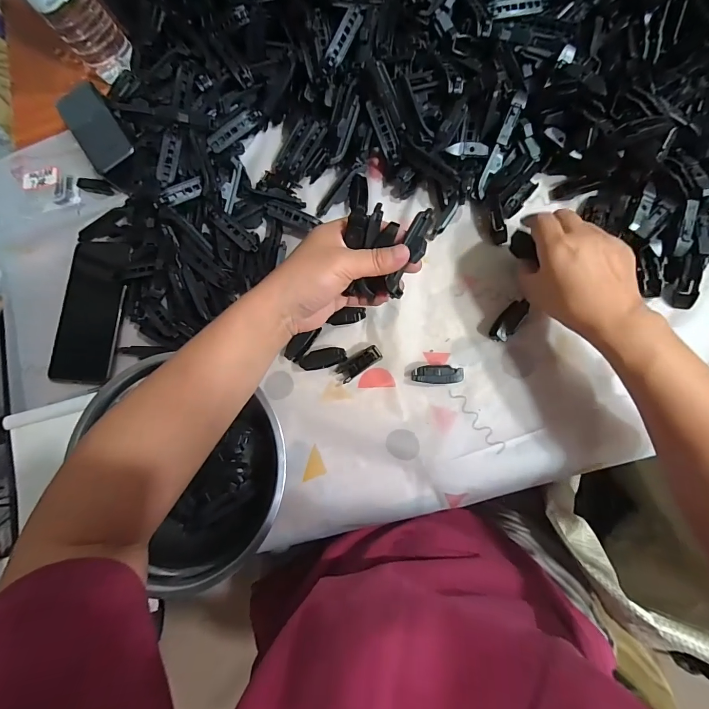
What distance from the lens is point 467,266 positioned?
38.4cm

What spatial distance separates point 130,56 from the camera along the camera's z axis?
0.456 meters

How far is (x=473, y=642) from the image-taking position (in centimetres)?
23.4

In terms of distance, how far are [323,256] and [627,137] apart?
0.316 m

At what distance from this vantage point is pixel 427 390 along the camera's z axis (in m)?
0.381

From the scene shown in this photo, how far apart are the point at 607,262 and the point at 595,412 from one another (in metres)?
0.151

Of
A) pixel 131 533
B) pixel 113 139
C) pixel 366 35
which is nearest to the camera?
pixel 131 533

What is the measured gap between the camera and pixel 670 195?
33.9cm

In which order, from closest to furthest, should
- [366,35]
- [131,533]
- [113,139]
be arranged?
[131,533]
[366,35]
[113,139]

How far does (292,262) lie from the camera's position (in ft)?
0.866

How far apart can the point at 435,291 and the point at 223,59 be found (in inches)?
13.87

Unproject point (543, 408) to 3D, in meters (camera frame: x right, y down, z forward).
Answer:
(0.184, 0.051, 0.365)

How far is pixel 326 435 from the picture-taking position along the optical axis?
38.9 cm

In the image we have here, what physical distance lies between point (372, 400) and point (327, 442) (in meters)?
0.063

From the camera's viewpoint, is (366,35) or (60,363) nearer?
(366,35)

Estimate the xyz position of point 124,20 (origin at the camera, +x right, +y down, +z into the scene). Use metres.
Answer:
(-0.286, -0.415, 0.421)

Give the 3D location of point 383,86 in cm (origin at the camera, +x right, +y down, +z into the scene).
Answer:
(3.0, -27.7, 35.8)

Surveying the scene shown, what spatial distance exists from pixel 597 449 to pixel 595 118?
0.313 meters

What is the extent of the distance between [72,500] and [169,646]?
0.854 meters

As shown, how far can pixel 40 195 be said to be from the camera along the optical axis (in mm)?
444

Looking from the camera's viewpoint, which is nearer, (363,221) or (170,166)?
(363,221)

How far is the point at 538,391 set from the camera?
36.8 cm

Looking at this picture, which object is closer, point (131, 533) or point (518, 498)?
point (131, 533)
